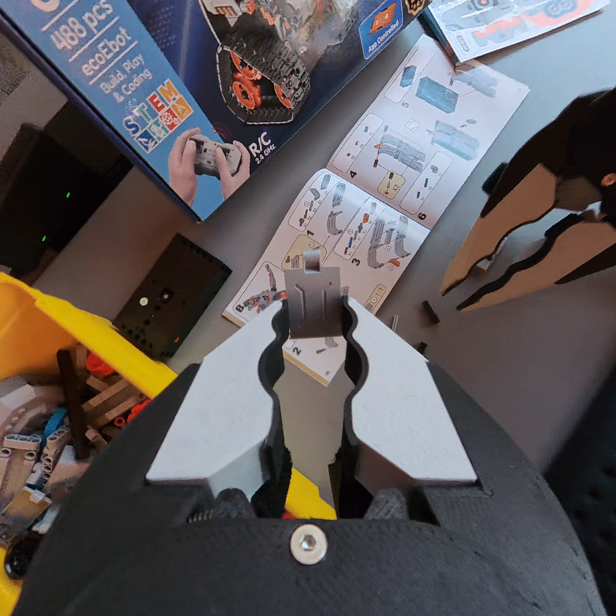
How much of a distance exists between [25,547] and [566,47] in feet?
2.195

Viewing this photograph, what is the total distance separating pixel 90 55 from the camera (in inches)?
8.19

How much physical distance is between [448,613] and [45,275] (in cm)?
41.9

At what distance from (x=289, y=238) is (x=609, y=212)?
9.15 inches

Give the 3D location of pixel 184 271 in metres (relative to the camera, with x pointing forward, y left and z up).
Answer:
(0.294, 0.114, 0.031)

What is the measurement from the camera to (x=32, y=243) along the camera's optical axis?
12.64 inches

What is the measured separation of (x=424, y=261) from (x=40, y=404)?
0.359 m

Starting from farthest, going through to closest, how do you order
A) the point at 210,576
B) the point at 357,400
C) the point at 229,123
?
the point at 229,123 → the point at 357,400 → the point at 210,576

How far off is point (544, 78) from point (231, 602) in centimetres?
46.8

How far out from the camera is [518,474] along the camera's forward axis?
0.196 feet

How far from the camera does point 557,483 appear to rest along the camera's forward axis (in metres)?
0.237

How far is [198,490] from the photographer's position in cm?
6.0

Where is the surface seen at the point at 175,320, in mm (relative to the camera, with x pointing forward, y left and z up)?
(286, 120, -14)

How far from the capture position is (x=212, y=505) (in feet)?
0.205

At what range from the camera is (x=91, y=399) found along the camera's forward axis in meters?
0.262

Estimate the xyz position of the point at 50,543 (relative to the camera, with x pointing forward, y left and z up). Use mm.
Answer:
(53, 45, -42)

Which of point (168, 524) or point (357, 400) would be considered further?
point (357, 400)

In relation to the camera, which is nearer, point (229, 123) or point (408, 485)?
point (408, 485)

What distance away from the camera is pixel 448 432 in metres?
0.070

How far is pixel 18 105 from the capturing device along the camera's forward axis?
37.9cm

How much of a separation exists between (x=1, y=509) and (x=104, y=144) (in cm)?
35.9

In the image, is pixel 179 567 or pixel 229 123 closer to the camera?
pixel 179 567

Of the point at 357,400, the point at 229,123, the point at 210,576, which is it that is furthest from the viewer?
the point at 229,123
